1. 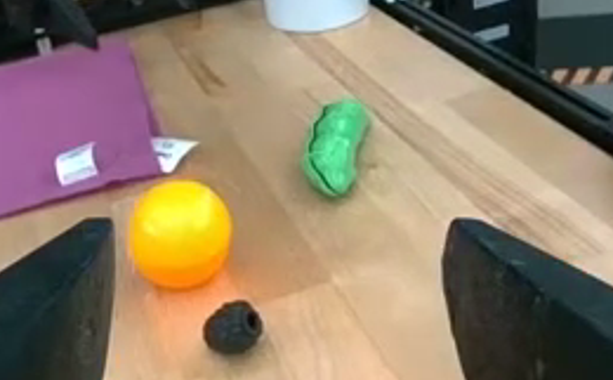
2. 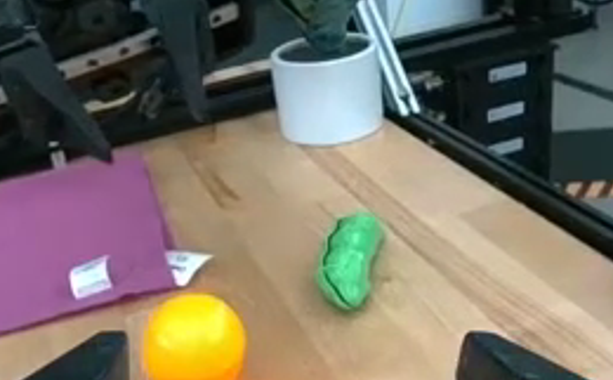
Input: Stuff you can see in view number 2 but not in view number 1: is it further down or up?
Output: up
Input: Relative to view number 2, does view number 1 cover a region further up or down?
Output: down
